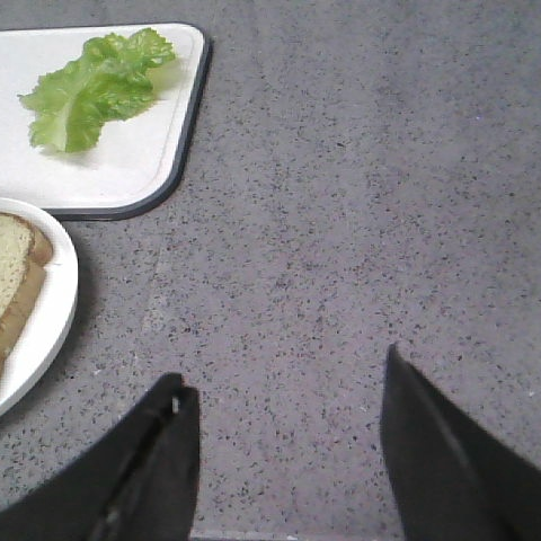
The lettuce at (103, 87) is located 41 cm from the end effector's fingertips.
In the left-right direction, the plate at (47, 326) is displaced from the claw by 14 cm to the left.
Along the gripper's pointing direction, the plate at (47, 326) lies ahead of the fingertips by 20 cm.
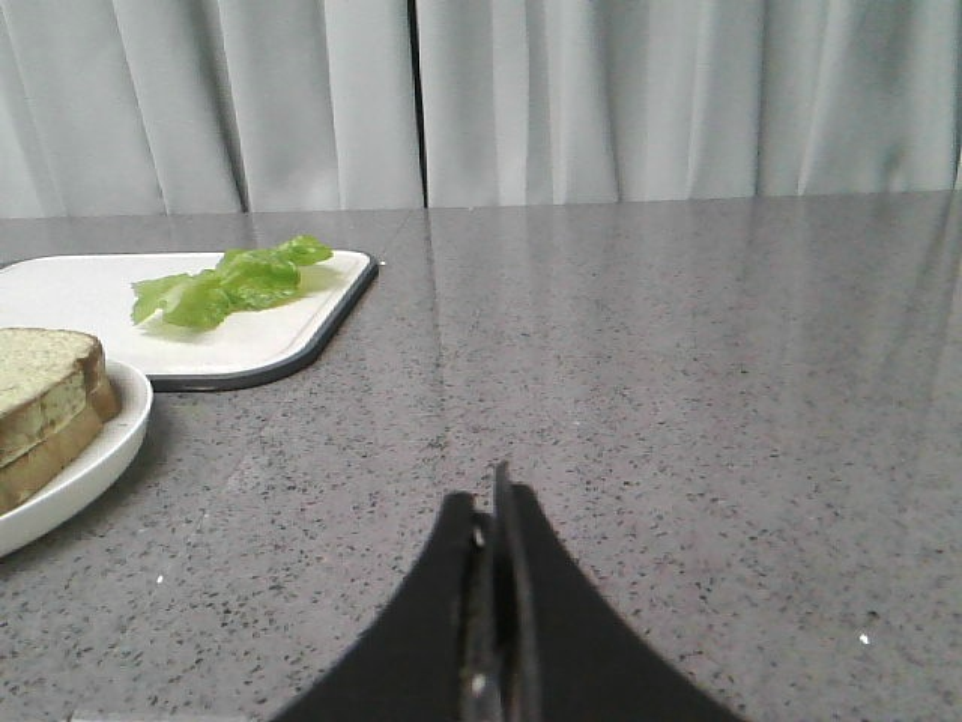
The bread at (57, 399) is located 26 cm from the end effector's fingertips.
In the left-right direction, the green lettuce at (259, 279) is displaced from the claw by 15 cm to the left.
Along the gripper's pointing direction, the plate at (101, 462) lies ahead of the fingertips by 15 cm.
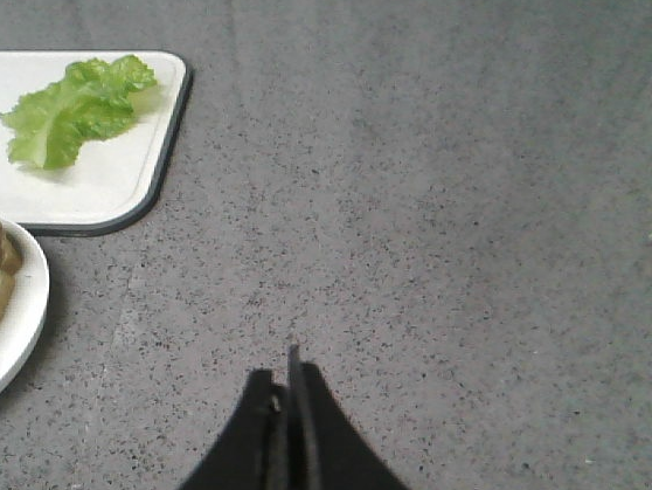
The lettuce at (87, 107) is located 42 cm from the end effector's fingertips.
In the left-right direction, the plate at (16, 332) is displaced from the claw by 16 cm to the left.
Along the gripper's pointing direction, the plate at (16, 332) lies ahead of the fingertips by 21 cm.
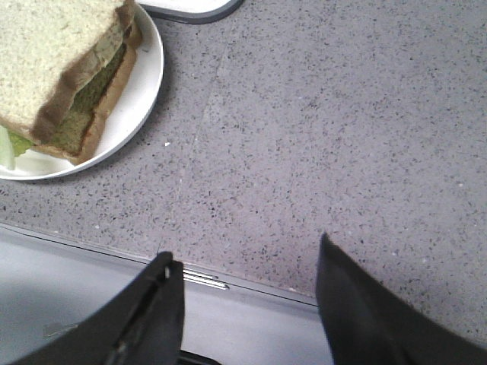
The plate at (134, 106) is located 22 cm from the end effector's fingertips.
In the left-right direction, the bread at (84, 30) is displaced from the claw by 11 cm to the left.
Along the gripper's pointing direction, the bread at (84, 30) lies ahead of the fingertips by 18 cm.
